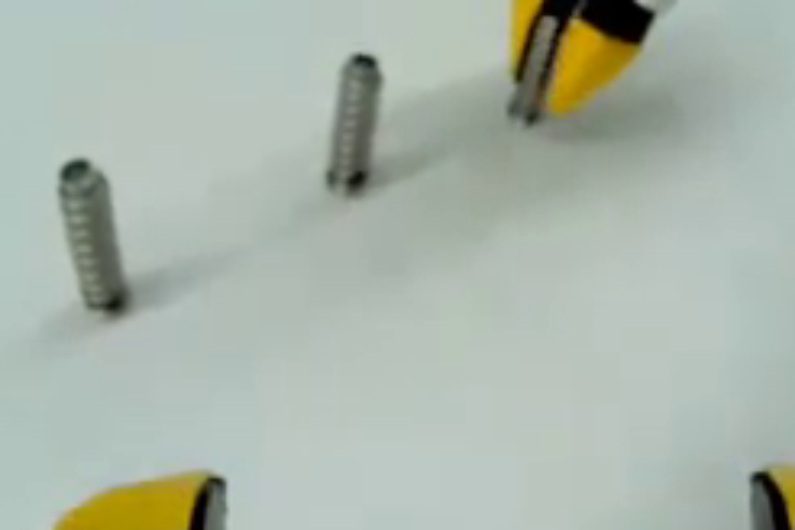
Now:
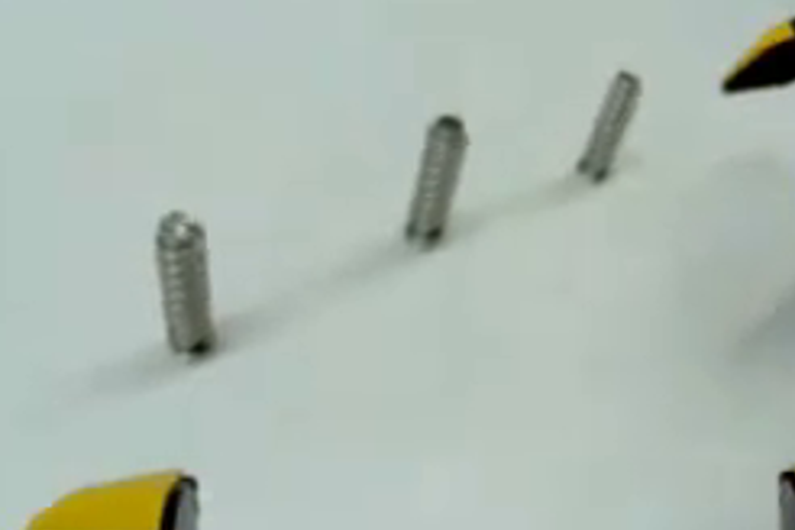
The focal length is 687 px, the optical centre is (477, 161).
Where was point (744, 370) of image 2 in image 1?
[686, 313]
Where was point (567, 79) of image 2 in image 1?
[498, 26]
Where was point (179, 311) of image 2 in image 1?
[89, 266]
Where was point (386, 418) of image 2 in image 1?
[304, 371]
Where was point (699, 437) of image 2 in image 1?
[638, 383]
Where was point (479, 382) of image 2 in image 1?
[402, 331]
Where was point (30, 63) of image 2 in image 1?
out of view
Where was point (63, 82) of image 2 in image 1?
out of view
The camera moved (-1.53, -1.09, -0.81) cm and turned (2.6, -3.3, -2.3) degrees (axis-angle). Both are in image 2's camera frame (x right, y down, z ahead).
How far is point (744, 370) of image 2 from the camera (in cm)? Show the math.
Same point in image 1: (686, 313)
Lens distortion: too large to triangulate
Depth ~ 25.9 cm
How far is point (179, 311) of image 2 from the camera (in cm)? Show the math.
Same point in image 1: (89, 266)
Lens distortion: too large to triangulate
Depth ~ 19.3 cm
